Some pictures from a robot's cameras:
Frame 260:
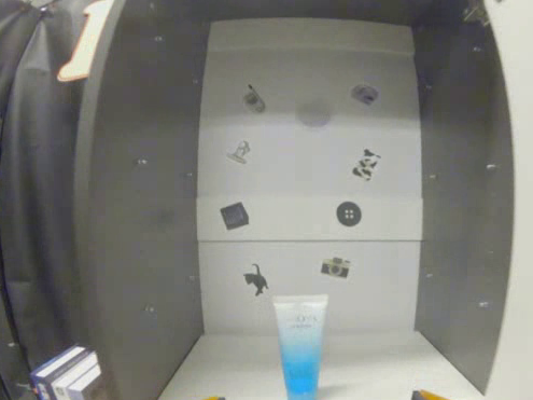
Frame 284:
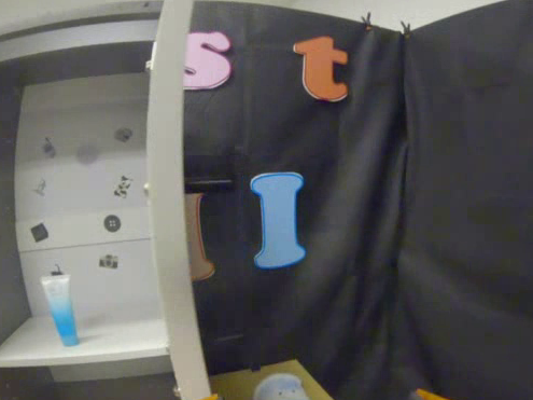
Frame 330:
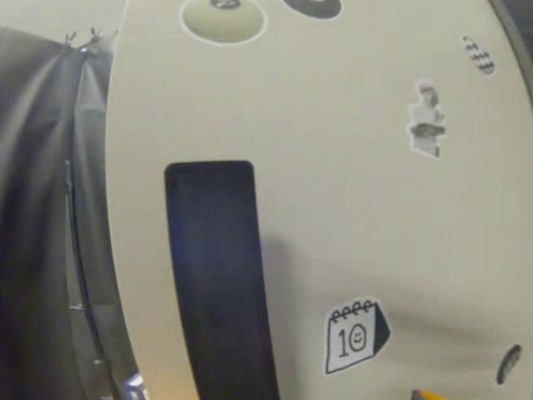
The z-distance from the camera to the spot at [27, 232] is 79.4 cm.
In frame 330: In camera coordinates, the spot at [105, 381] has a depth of 81.0 cm.
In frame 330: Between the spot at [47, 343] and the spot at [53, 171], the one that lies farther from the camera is the spot at [53, 171].
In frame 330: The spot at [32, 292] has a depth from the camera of 77.5 cm.
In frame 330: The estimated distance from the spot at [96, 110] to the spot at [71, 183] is 24.2 cm.
